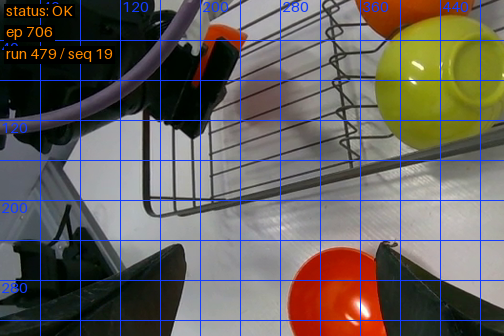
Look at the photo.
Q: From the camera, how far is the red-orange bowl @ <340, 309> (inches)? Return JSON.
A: {"answer_in": 14.9}
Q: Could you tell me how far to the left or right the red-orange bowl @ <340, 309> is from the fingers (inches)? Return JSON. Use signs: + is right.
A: {"right_in": 2.1}
